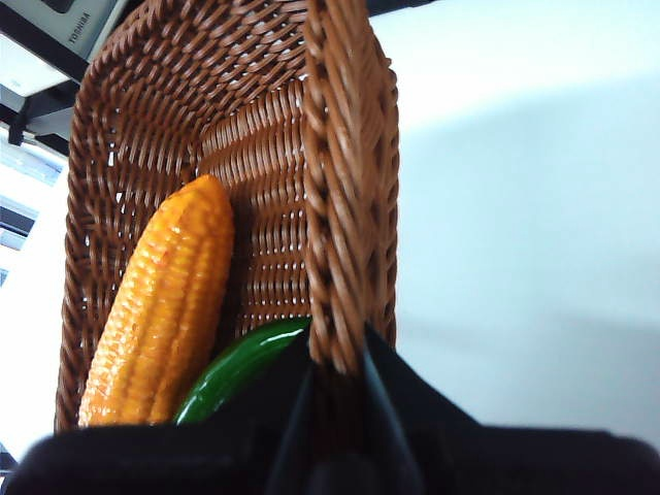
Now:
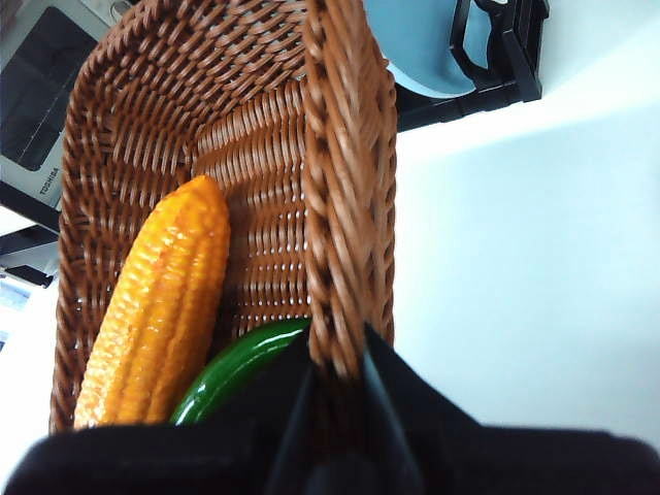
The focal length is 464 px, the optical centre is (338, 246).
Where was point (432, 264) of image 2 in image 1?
[535, 139]
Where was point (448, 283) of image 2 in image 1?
[556, 161]
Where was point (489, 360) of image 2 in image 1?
[607, 253]
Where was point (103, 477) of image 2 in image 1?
on the gripper
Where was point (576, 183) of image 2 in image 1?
out of view
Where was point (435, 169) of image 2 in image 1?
[548, 23]
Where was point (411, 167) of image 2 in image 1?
[514, 21]
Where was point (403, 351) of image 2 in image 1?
[489, 239]
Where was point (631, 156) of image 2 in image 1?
out of view
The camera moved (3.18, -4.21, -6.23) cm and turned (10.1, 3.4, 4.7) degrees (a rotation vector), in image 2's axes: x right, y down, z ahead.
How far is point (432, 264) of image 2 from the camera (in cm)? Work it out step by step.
Same point in image 1: (535, 139)
Lens distortion: small
Without the rotation = (535, 139) rotated by (-10.1, -3.4, -4.7) degrees = (493, 210)
Shift in x = 493 − 432 = 61 px
Pixels from centre = 493 − 338 = 155 px
Depth = (focal length × move right − pixels from centre × move ahead) / shift = (464 × 3.18 − 155 × (-6.23)) / 61 = (1475.52 − (-965.65)) / 61 = 2441.17 / 61 = 40.0 cm
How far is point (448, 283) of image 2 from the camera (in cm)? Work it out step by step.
Same point in image 1: (556, 161)
Lens distortion: small
Without the rotation = (556, 161) rotated by (-10.1, -3.4, -4.7) degrees = (515, 229)
Shift in x = 515 − 448 = 67 px
Pixels from centre = 515 − 338 = 177 px
Depth = (focal length × move right − pixels from centre × move ahead) / shift = (464 × 3.18 − 177 × (-6.23)) / 67 = (1475.52 − (-1102.71)) / 67 = 2578.23 / 67 = 38.5 cm
